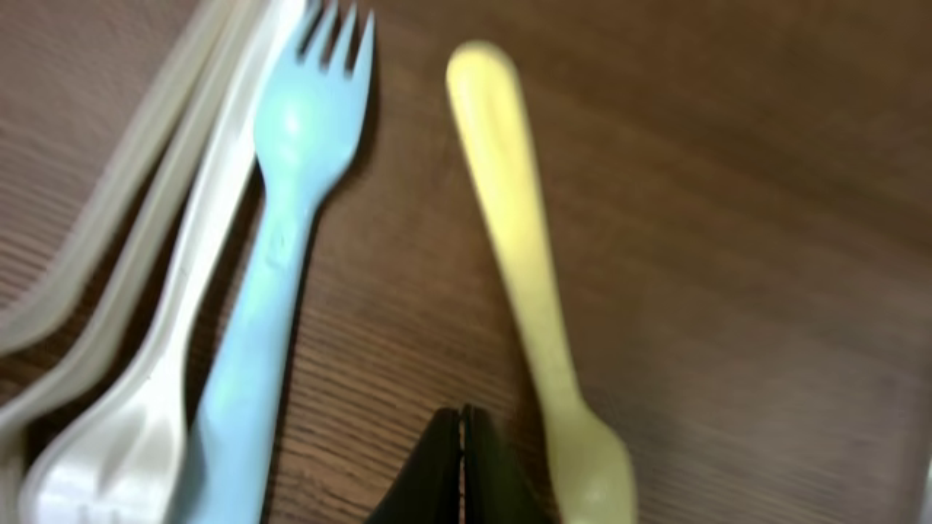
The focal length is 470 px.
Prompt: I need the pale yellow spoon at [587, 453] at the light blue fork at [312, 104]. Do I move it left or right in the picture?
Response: left

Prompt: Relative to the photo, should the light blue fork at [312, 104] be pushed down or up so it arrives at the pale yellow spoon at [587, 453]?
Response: down

